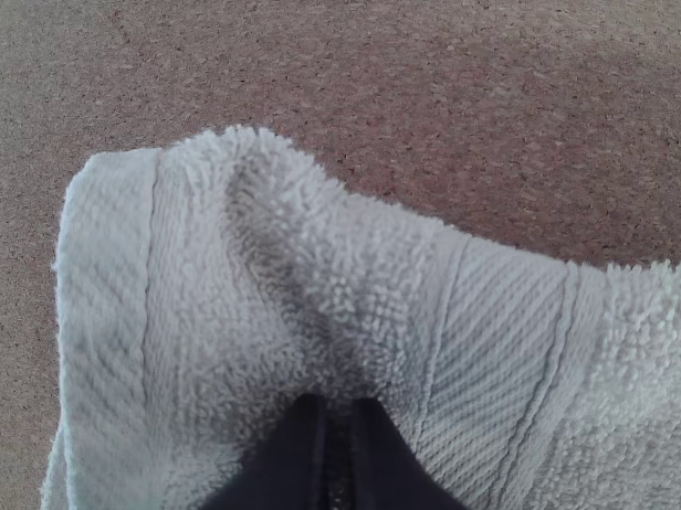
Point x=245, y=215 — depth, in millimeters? 101 mm.
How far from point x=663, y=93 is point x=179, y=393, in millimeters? 115 mm.
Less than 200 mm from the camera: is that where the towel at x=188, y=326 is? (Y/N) Y.
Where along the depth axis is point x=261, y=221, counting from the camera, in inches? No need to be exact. 4 in.
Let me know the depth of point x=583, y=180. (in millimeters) 113 mm.
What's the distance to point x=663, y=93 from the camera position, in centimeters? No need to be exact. 11 cm.
